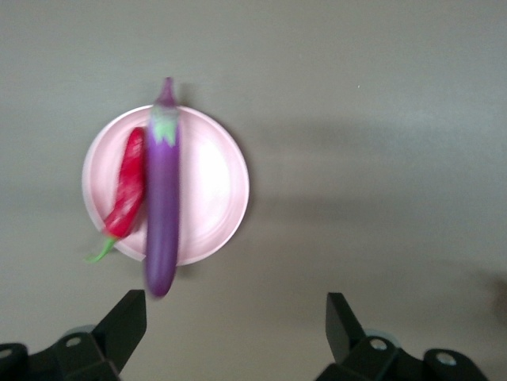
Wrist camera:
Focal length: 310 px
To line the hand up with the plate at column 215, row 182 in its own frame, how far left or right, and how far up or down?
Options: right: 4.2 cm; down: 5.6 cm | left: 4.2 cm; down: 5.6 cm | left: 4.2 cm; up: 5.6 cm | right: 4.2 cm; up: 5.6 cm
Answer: left: 4.2 cm; up: 5.6 cm
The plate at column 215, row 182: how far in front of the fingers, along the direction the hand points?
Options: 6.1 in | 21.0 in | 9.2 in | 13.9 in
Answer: 9.2 in
